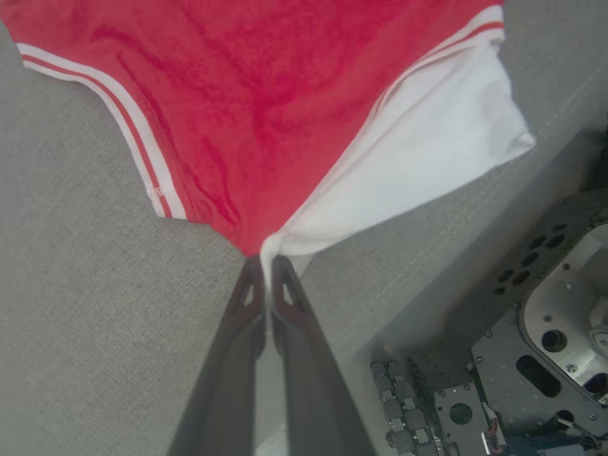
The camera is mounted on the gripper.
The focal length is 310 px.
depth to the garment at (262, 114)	17.8 cm
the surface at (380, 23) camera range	17.3 cm
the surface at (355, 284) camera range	19.3 cm
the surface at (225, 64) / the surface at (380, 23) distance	8.9 cm
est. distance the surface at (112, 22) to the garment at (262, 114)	11.0 cm
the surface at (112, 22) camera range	17.4 cm
